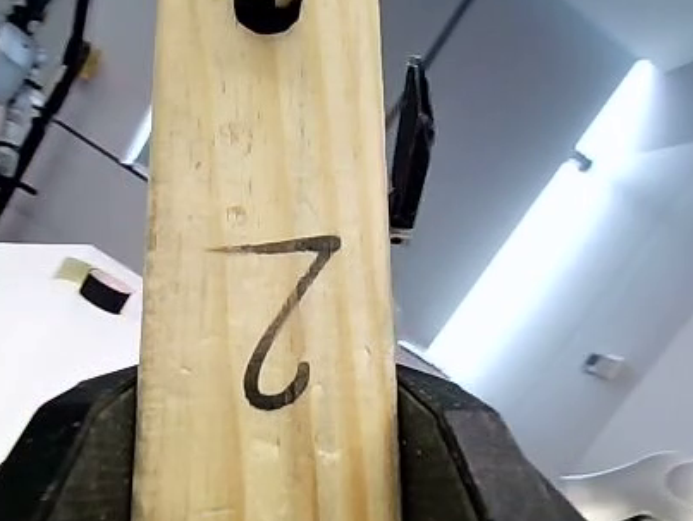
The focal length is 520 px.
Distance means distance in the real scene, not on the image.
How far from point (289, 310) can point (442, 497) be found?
3.6 centimetres

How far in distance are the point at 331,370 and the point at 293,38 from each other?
0.201 ft

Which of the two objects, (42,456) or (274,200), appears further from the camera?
(274,200)

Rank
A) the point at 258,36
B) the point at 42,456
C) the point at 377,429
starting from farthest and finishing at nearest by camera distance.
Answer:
the point at 258,36 → the point at 377,429 → the point at 42,456

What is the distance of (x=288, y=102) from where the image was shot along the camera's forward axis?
3.84 inches

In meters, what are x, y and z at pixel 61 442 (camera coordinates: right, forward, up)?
(-0.037, 0.061, -0.023)

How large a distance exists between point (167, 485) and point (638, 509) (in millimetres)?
313

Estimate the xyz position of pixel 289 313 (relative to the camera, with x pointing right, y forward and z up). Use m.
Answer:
(-0.009, 0.084, -0.009)

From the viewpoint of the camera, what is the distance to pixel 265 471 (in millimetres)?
74

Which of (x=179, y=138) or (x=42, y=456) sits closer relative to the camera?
(x=42, y=456)

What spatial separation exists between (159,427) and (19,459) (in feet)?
0.070

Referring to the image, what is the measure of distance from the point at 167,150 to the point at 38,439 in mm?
54

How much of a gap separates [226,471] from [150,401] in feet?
0.054

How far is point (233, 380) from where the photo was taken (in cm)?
7.9

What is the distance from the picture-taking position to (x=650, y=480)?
1.010ft

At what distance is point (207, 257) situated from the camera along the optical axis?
0.285 ft

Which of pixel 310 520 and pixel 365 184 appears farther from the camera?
pixel 365 184

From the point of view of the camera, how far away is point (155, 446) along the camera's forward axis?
2.93 inches

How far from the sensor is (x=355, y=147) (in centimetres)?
9.6

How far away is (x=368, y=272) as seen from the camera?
88 mm

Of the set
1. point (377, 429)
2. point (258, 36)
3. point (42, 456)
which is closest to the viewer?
point (42, 456)

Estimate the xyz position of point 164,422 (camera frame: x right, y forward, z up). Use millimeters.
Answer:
(-28, 76, -25)

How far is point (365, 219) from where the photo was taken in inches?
3.60
